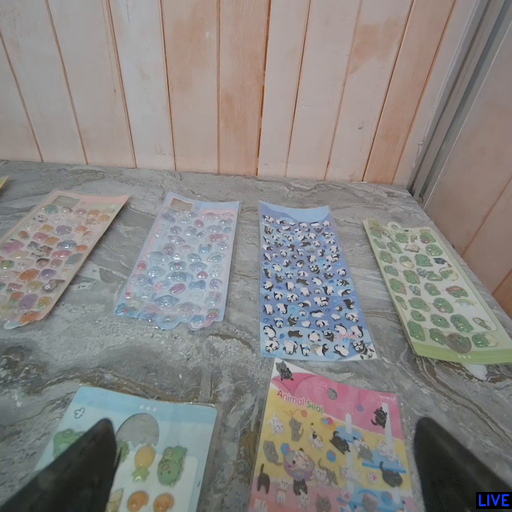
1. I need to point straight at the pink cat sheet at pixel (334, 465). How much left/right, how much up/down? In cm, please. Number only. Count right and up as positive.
4.2, -10.4
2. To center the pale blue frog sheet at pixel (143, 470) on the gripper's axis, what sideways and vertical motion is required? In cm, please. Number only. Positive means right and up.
-7.6, -9.7
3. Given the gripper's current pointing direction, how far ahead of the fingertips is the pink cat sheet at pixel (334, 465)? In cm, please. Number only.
5.6
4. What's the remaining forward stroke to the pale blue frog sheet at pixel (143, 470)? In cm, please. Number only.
4.8
